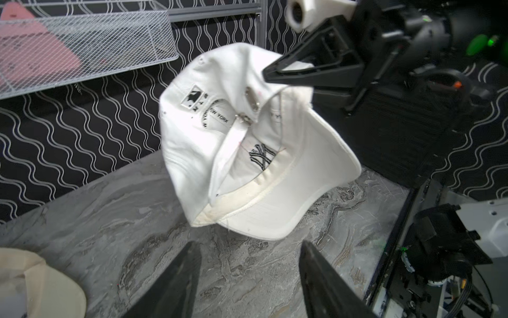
Query: Tell me the width of the white cap at (254, 155) in the real world.
Result: 7.5 in
Query: Compare the depth of the white strap and the white cap at (254, 155). Which is farther?
Result: the white cap
Query: Give me the direct distance from the baseball cap at (39, 293) to the white strap at (225, 157).
Result: 17.6 in
